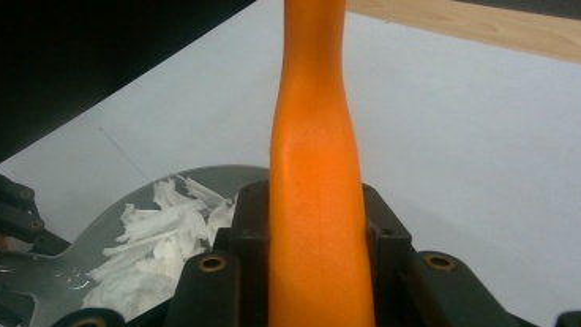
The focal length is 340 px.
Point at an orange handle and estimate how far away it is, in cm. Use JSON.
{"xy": [322, 313], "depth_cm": 7.0}
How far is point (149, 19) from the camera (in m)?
0.428
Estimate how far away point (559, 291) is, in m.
0.175
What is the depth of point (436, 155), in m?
0.245
